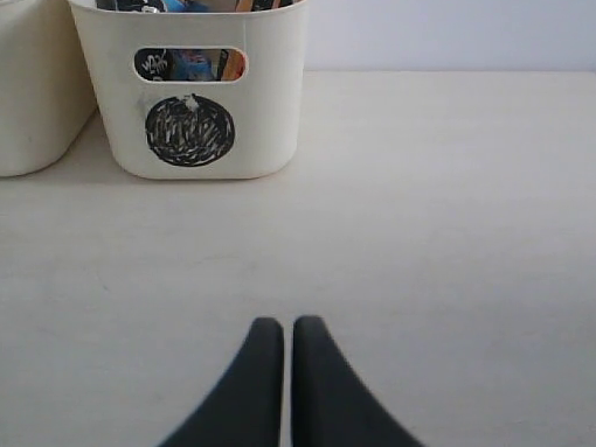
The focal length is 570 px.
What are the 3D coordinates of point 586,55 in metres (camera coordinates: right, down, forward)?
(0.325, -0.191, 0.653)

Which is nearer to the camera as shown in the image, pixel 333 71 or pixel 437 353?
pixel 437 353

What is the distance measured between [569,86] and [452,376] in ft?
1.448

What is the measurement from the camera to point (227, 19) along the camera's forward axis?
1.234 ft

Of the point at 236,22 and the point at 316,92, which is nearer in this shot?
the point at 236,22

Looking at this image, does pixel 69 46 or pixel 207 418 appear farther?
pixel 69 46

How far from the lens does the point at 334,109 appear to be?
0.587 metres

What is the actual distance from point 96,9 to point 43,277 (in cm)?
18.0

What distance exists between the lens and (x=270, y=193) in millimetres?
465

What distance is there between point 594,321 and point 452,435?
131mm

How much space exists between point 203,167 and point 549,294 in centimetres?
26.8

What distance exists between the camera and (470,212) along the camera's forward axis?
447 millimetres

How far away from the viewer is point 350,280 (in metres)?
0.385

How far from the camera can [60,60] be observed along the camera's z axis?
17.67 inches

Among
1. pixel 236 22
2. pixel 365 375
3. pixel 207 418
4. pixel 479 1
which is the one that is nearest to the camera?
pixel 207 418

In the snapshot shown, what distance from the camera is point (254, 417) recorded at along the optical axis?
0.079 m

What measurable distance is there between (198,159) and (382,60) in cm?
30.0

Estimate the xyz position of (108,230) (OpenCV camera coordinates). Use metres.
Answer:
(-0.140, 0.005, 0.424)

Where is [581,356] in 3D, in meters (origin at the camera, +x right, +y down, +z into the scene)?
(0.163, 0.076, 0.338)

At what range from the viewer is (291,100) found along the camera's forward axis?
0.452 metres

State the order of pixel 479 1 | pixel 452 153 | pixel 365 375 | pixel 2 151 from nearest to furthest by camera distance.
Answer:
pixel 365 375, pixel 2 151, pixel 452 153, pixel 479 1

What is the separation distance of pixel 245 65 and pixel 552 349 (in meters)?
0.270

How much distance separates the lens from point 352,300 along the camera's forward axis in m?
0.370
